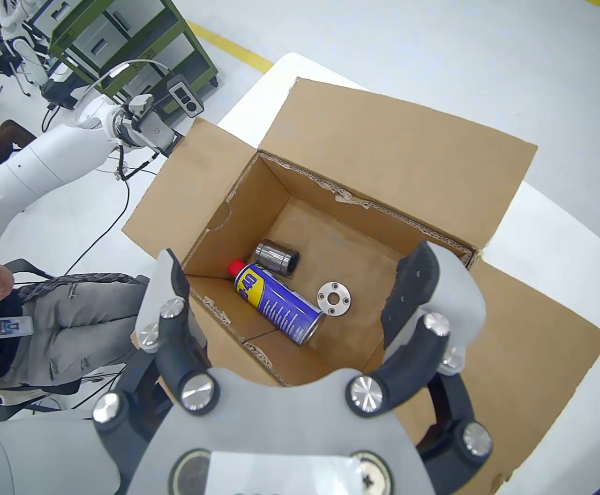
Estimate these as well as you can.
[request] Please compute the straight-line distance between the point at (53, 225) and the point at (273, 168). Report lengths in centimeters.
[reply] 256.0cm
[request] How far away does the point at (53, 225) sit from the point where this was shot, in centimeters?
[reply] 186.6cm
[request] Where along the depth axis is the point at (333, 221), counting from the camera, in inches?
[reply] 17.0in
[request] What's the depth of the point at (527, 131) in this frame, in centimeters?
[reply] 93.0cm
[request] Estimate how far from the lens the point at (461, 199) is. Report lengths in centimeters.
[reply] 22.0cm
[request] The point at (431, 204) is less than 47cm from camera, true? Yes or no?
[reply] Yes
